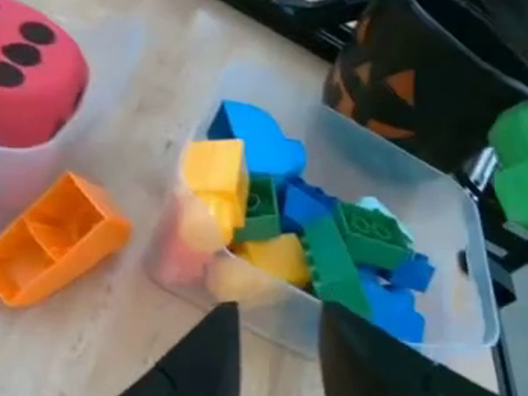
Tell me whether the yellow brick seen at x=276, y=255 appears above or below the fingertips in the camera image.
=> above
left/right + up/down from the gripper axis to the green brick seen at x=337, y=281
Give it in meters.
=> 0.047 m to the right, then 0.060 m down
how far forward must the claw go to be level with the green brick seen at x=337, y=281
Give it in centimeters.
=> 14.4 cm
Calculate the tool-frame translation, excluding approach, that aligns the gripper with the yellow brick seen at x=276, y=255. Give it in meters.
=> 0.016 m to the right, then 0.056 m down
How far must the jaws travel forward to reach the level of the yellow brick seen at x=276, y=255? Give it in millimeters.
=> 170 mm
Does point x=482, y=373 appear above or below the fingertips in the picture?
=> below
